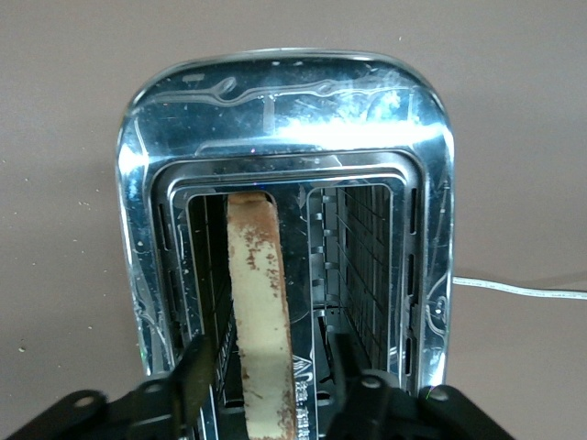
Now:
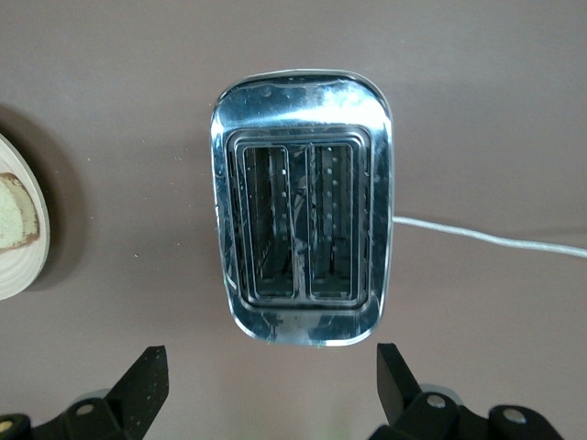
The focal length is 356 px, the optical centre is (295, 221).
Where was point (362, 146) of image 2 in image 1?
[408, 186]
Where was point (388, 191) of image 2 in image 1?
[448, 260]
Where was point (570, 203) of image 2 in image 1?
out of view
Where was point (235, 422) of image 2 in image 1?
out of view
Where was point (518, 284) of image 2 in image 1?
[546, 342]
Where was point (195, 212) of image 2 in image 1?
[115, 280]
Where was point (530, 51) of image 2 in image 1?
[555, 55]
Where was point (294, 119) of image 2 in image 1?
[285, 141]
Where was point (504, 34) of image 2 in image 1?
[525, 33]
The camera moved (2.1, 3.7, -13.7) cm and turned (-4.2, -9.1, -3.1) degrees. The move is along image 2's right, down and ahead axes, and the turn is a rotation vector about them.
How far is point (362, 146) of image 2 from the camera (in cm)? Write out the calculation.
Match in image 1: (408, 186)
Lens distortion: small
With the camera's turn undone = (408, 186) rotated by (4.2, 9.1, 3.1) degrees = (478, 164)
Disparity in x = 478 - 362 = 116 px
Pixels from centre = 478 - 295 = 183 px
Depth = (focal length · move right - pixels from centre · move ahead) / disparity = (356 · 2.1 - 183 · (-13.7)) / 116 = (747.6 - (-2507.1)) / 116 = 3254.7 / 116 = 28.1 cm
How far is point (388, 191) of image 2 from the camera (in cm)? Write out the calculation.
Match in image 1: (448, 260)
Lens distortion: small
With the camera's turn undone = (448, 260) rotated by (4.2, 9.1, 3.1) degrees = (517, 246)
Disparity in x = 517 - 388 = 129 px
Pixels from centre = 517 - 295 = 222 px
Depth = (focal length · move right - pixels from centre · move ahead) / disparity = (356 · 2.1 - 222 · (-13.7)) / 129 = (747.6 - (-3041.4)) / 129 = 3789 / 129 = 29.4 cm
